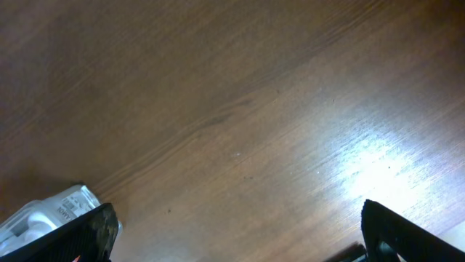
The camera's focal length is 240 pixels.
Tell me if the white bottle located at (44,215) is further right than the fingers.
Nope

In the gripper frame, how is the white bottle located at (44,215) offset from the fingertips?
Left: 241 mm; down: 154 mm; forward: 156 mm

